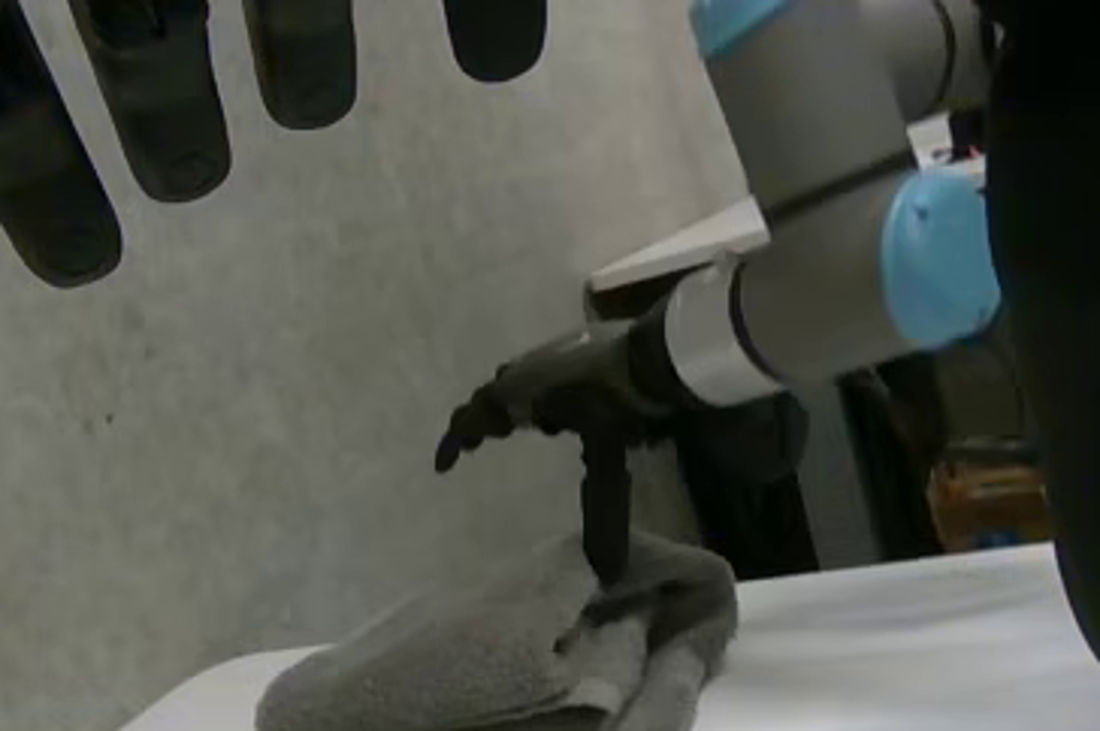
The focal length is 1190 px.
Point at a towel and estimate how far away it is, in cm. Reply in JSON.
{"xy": [527, 681], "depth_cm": 56.4}
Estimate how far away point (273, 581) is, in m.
1.045
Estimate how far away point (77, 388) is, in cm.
87.6
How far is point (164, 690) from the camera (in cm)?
91.0
